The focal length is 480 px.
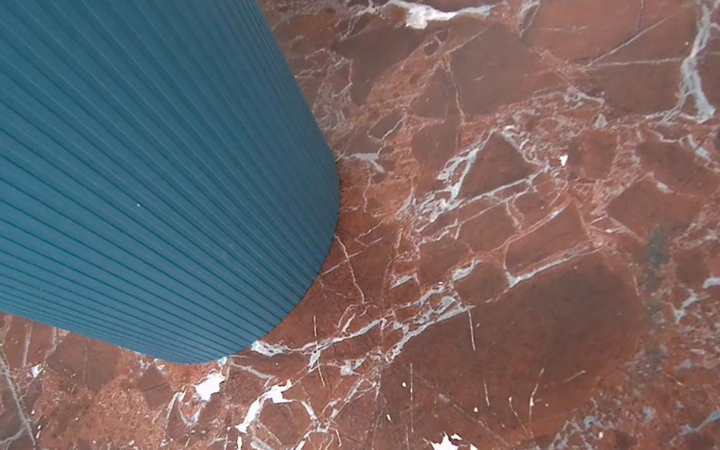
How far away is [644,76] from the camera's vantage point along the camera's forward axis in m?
0.29

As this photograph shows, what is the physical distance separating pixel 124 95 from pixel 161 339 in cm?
14.2

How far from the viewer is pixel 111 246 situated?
200mm

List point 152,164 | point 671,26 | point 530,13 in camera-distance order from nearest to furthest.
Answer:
point 152,164 < point 671,26 < point 530,13

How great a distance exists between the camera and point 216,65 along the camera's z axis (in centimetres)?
20.8

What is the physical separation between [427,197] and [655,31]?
159 mm

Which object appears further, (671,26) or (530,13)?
(530,13)

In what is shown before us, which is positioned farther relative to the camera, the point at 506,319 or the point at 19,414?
the point at 19,414

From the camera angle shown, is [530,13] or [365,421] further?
[530,13]

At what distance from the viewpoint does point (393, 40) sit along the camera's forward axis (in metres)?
0.39

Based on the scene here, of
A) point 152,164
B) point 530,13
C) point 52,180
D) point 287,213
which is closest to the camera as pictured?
point 52,180

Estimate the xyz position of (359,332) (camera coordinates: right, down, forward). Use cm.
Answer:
(0.0, 6.1, 27.8)

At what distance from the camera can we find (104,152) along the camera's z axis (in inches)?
6.99

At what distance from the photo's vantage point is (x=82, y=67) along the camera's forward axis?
0.16 meters

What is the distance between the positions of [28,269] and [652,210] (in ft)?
0.95

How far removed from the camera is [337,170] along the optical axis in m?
0.34

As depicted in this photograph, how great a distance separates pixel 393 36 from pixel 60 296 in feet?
0.94

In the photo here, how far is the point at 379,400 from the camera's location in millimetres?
254

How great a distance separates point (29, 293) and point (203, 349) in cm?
10.9

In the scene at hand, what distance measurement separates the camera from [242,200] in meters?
0.24

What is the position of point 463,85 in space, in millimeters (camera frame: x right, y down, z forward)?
(69, -84, 338)

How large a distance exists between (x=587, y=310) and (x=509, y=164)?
0.316 ft

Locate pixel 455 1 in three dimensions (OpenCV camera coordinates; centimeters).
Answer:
(7.0, -14.9, 38.0)
